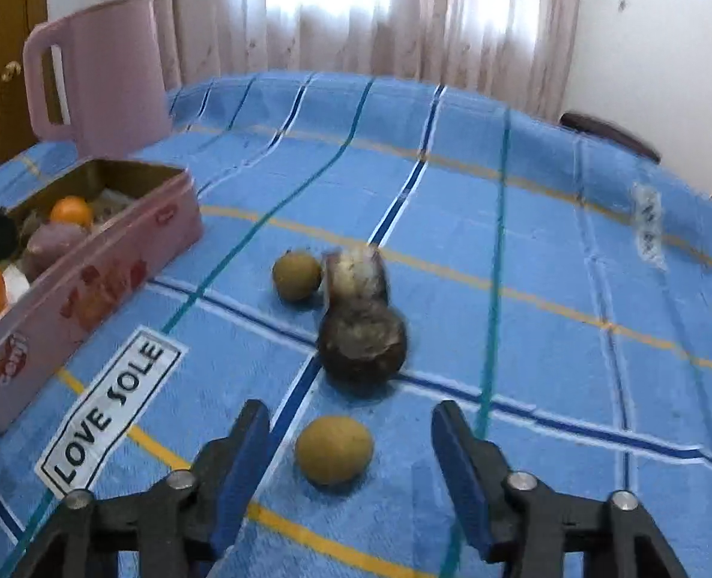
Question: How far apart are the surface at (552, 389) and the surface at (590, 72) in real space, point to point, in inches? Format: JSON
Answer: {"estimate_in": 98.2}

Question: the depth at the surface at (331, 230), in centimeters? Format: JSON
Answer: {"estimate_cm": 23.6}

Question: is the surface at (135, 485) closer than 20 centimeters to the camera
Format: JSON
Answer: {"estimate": true}

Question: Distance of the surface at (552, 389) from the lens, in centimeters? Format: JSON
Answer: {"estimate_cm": 15.1}

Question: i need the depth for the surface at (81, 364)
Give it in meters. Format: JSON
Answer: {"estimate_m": 0.148}

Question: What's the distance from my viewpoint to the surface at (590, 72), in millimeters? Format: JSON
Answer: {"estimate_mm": 1664}

